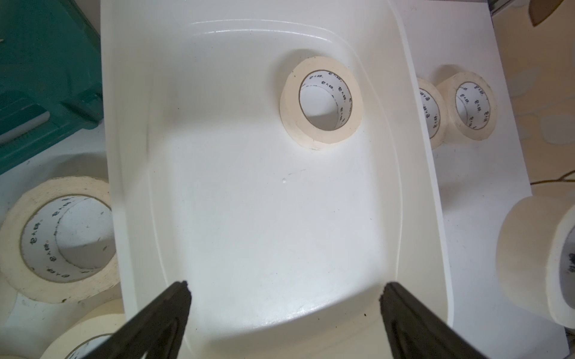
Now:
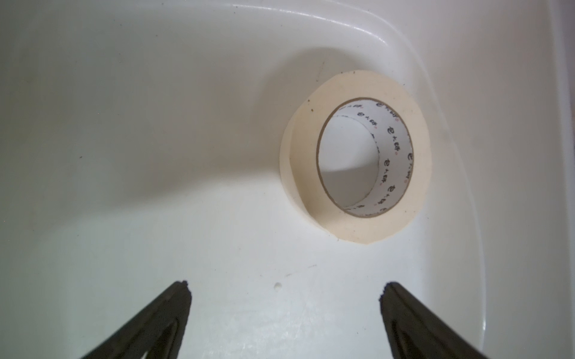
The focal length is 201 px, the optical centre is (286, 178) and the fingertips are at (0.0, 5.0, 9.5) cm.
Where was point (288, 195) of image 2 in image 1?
[286, 127]
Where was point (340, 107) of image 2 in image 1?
[309, 75]
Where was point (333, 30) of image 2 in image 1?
[305, 39]
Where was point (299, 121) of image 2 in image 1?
[289, 81]
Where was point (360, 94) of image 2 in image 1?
[319, 68]
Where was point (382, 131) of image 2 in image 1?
[336, 91]
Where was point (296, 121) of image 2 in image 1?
[286, 84]
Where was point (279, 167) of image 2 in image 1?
[280, 113]
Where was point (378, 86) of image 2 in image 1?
[328, 63]
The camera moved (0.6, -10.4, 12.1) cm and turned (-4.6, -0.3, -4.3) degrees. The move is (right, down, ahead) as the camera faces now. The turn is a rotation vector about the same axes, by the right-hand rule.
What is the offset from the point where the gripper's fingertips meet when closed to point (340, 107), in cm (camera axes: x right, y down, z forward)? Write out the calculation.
Same point in image 1: (309, 75)
Lens distortion: small, but non-square pixels can throw off triangulation
Estimated depth: about 13.9 cm
Right of the camera: about 3.7 cm
Down from the camera: about -4.6 cm
From the fingertips = (right, down, depth) - fingertips = (3.7, -4.6, 13.9) - (0.0, 5.0, 9.5) = (3.7, -9.6, 4.4) cm
Between the fingers? no
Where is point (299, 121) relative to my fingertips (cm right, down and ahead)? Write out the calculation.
Same point in image 1: (289, 81)
Lens distortion: small, but non-square pixels can throw off triangulation
Estimated depth: about 13.2 cm
Right of the camera: about 0.9 cm
Down from the camera: about -3.5 cm
From the fingertips = (right, down, depth) - fingertips = (0.9, -3.5, 13.2) - (0.0, 5.0, 9.5) = (0.9, -8.5, 3.7) cm
Between the fingers? no
